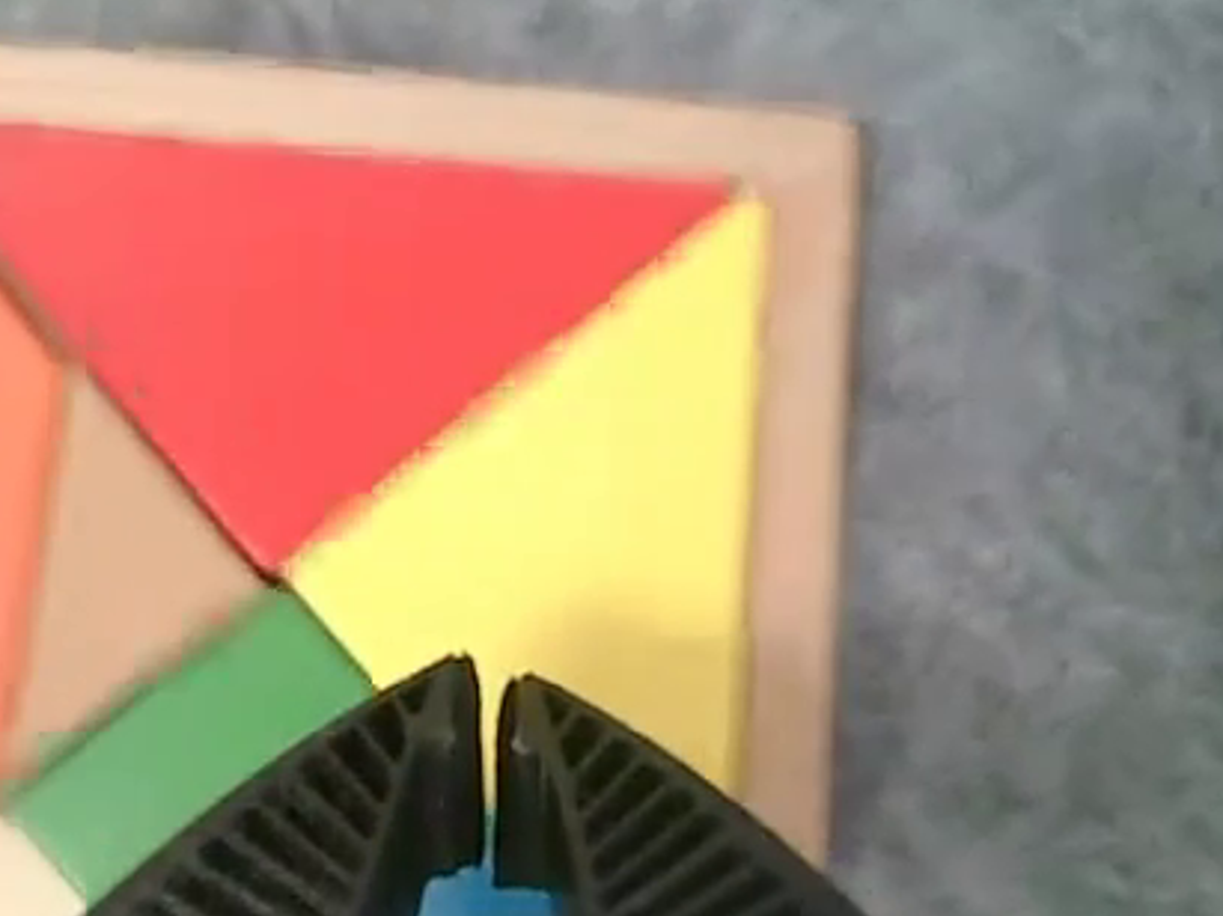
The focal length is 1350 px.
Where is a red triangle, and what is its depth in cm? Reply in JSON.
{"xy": [296, 313], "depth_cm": 15.3}
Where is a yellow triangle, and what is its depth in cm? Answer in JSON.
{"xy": [557, 539], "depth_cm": 14.9}
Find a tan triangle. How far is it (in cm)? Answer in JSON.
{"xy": [141, 575], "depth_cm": 14.8}
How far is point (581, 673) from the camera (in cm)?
14.7
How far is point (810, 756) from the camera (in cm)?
14.7
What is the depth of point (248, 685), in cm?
14.6
